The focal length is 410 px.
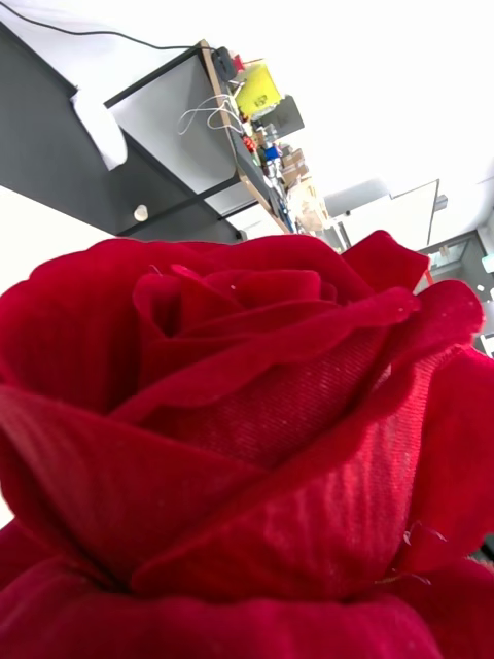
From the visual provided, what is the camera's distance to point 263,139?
7.323 ft

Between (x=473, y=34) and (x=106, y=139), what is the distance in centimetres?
208.2

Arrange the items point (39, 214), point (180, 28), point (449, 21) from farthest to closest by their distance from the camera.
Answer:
point (449, 21) > point (180, 28) > point (39, 214)

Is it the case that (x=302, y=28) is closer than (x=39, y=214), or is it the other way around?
(x=39, y=214)

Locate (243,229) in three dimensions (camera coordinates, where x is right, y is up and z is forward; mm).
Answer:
(-13, 980, 3929)

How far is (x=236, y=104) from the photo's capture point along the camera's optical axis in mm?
2030

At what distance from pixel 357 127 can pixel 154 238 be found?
1569 mm

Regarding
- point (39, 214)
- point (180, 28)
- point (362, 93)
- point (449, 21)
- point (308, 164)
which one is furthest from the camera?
point (308, 164)

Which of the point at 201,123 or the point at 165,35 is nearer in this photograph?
the point at 165,35

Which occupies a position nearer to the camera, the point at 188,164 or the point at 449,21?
the point at 449,21

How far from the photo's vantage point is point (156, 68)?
1973 millimetres

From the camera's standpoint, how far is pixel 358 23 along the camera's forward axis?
1.975 meters

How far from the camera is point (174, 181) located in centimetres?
285.4

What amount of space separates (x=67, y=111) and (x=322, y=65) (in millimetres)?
1349

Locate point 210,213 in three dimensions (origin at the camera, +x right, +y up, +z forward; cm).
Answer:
(-28.7, 97.5, 338.4)

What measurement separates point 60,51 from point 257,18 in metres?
0.904

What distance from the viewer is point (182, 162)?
2688 millimetres

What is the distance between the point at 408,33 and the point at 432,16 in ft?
0.413

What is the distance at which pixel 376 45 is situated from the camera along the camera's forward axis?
212.0 cm

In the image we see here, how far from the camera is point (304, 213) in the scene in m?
2.807

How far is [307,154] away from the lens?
2850 millimetres

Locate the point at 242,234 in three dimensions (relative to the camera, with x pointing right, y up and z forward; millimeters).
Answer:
(-23, 940, 3973)

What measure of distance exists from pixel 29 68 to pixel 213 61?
2.655 ft
